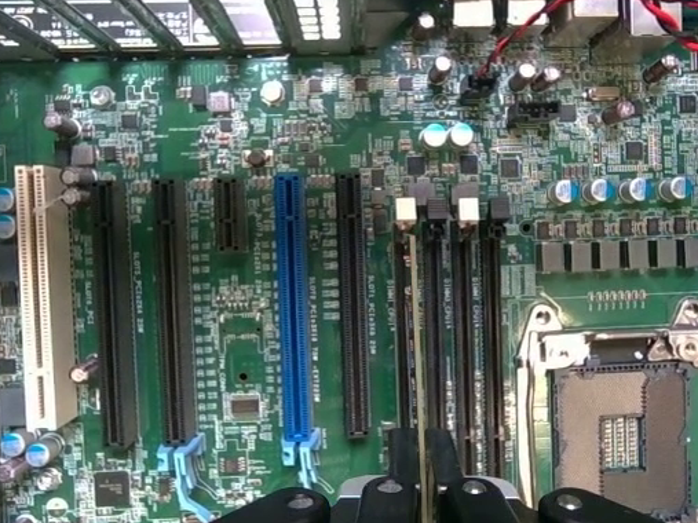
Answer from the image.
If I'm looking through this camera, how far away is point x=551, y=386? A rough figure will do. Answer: 19 cm
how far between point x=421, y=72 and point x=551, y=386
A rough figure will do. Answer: 12 cm
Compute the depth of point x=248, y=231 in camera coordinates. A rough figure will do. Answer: 19 cm
